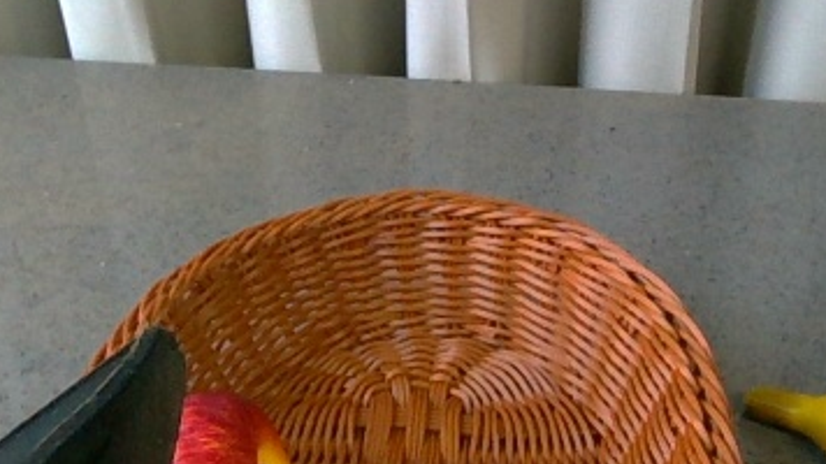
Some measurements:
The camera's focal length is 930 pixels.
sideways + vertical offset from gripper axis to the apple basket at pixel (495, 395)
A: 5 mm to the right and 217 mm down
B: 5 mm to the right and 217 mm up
A
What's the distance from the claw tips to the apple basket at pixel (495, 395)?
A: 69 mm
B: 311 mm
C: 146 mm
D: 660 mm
B
